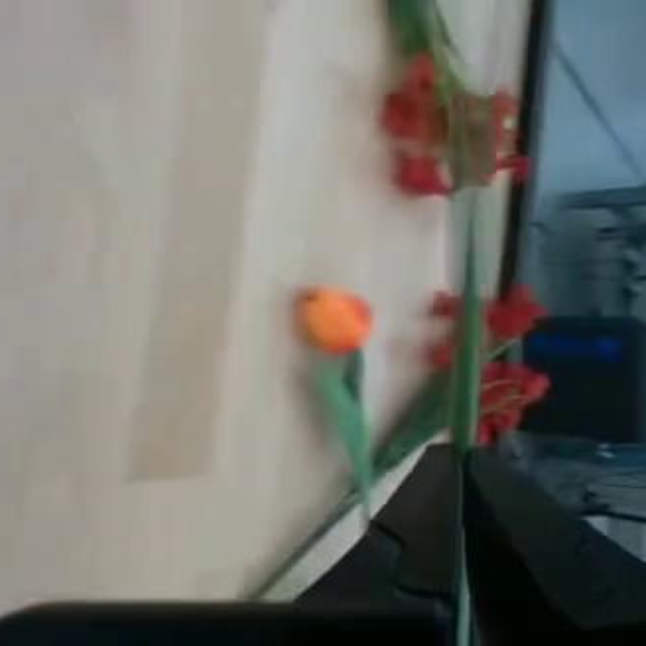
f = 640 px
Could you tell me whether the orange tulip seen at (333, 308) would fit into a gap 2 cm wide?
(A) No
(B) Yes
A
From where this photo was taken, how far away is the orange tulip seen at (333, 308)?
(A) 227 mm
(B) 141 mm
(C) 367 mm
C
